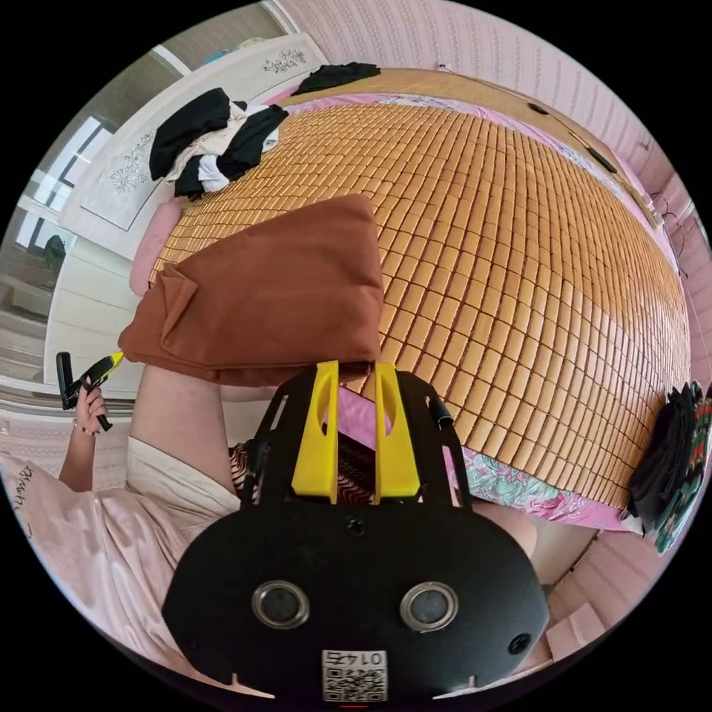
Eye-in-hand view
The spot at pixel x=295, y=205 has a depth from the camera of 339 mm.
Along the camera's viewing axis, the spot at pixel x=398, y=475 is 62 mm out.
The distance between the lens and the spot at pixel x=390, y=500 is 57 mm.
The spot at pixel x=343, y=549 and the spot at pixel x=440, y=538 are 25 mm apart.
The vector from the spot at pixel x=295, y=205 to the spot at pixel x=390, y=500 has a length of 477 mm.
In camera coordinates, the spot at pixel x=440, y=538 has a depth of 39 mm.
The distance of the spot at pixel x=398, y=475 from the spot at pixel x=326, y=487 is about 24 mm.
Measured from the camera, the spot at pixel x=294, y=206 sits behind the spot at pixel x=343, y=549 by 301 mm.
